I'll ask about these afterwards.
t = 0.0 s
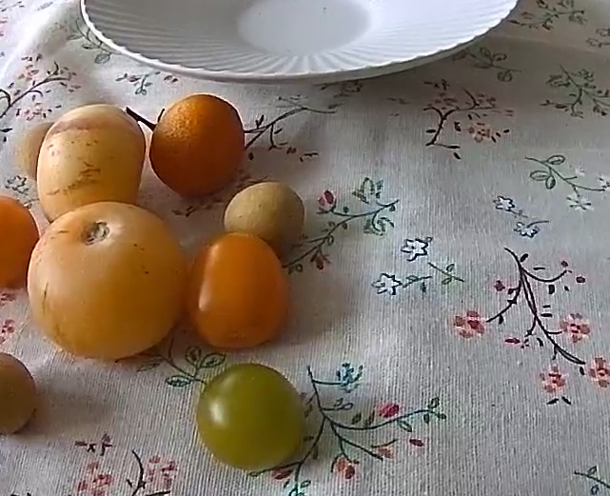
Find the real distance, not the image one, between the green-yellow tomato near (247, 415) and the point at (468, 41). Roughly 6.7 inches in a straight line.
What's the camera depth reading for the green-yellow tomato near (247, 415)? Roughly 7.1 inches.
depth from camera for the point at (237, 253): It's 8.4 inches away.
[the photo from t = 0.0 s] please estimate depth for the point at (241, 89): 12.0 inches from the camera.
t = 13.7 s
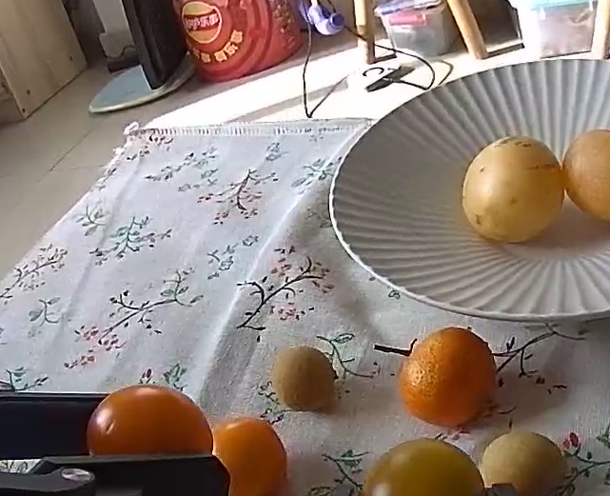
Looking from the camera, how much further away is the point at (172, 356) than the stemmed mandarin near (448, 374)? Around 3.5 inches deeper.
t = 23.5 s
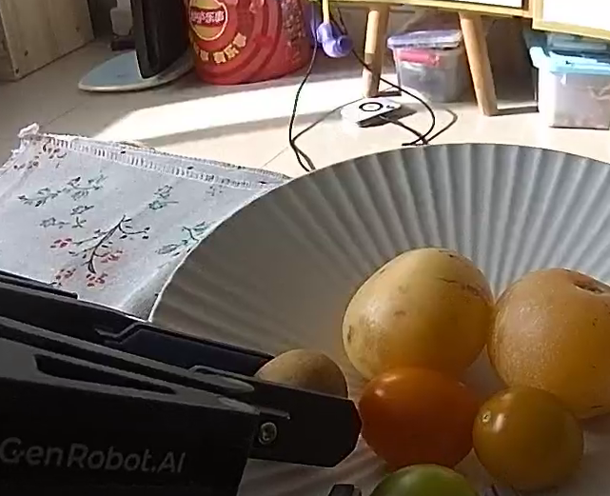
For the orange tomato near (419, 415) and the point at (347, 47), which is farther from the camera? That's the point at (347, 47).
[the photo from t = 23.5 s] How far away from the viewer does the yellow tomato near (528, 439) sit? I'd say 6.7 inches.
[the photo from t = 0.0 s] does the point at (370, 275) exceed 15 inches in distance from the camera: Nope.
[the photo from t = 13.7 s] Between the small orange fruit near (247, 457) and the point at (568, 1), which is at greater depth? The point at (568, 1) is the farther one.
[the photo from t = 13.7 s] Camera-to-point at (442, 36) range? It's roughly 49.9 inches from the lens.
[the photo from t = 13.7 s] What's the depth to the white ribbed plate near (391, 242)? 12.4 inches from the camera.
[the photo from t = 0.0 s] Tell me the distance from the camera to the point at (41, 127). Looks like 10.6 inches.
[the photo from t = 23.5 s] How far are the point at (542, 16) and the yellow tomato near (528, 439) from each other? Roughly 37.3 inches.
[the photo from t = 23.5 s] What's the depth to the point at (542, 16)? 38.6 inches.
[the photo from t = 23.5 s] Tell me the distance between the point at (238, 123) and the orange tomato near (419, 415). approx 42.6 inches
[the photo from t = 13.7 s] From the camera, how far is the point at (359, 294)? I'd say 13.2 inches.
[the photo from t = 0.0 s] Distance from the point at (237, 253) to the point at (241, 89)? I get 4.6 inches.
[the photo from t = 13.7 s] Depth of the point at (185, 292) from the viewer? Close to 14.7 inches.
